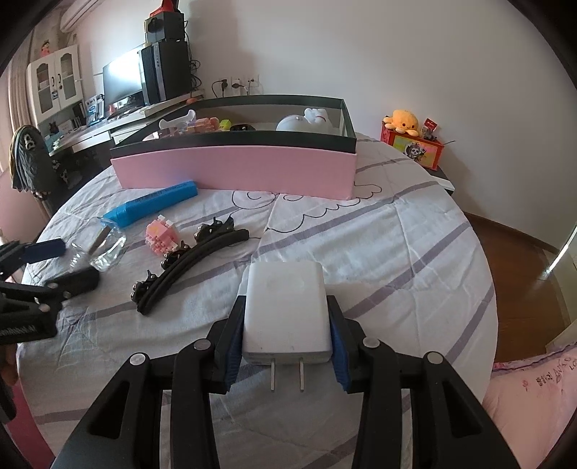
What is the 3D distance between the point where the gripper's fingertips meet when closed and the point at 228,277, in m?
0.04

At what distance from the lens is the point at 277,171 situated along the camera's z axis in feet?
0.60

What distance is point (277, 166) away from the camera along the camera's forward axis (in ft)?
0.59

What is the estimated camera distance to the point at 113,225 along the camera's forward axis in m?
0.16

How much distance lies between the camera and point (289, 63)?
901 mm

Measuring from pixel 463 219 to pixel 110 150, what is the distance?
1.326 ft

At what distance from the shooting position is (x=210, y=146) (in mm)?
175

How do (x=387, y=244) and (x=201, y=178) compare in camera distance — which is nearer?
(x=387, y=244)

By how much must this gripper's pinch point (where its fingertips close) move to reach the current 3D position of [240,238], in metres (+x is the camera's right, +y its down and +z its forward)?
(-0.031, -0.043, 0.024)

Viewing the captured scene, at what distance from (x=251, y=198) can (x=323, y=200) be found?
0.06 metres

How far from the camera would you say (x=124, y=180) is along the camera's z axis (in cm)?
21.6

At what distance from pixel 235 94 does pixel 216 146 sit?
123.5cm

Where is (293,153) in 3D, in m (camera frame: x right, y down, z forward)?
(0.007, -0.075, 0.168)

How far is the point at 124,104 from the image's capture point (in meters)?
1.09

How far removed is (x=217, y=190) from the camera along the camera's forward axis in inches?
8.02

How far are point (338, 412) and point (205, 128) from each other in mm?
278

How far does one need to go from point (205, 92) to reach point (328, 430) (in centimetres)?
154.0

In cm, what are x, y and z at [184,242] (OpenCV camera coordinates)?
(-7.0, -0.4, 14.6)

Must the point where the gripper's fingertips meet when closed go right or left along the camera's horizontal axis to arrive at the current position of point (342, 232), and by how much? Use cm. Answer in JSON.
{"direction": "right", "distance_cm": 4.1}

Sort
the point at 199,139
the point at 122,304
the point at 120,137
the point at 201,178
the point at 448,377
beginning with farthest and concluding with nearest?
the point at 120,137 → the point at 201,178 → the point at 199,139 → the point at 122,304 → the point at 448,377

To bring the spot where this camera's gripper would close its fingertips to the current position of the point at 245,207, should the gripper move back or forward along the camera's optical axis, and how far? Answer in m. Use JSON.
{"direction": "forward", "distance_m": 0.053}

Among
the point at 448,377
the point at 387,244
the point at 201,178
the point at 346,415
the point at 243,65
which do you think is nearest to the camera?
the point at 448,377

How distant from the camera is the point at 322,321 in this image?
9.2 centimetres

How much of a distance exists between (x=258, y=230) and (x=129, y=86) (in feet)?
5.47

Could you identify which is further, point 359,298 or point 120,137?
point 120,137

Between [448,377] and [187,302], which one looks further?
[187,302]

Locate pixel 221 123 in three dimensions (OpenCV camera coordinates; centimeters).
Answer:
(-10.2, -20.1, 31.1)
